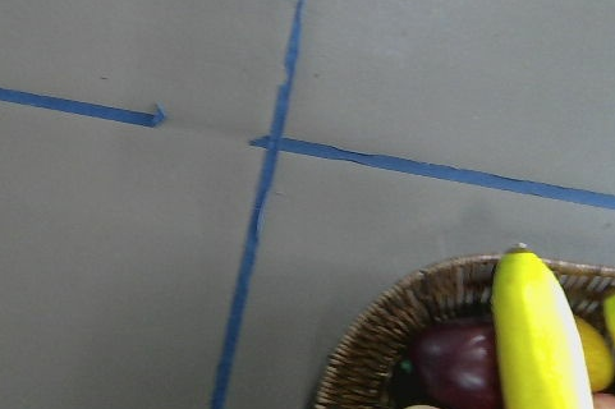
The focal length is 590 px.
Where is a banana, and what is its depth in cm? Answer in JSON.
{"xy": [544, 372], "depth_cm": 31.1}
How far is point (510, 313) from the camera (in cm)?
32.9
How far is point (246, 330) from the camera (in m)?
0.425
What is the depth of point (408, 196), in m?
0.431
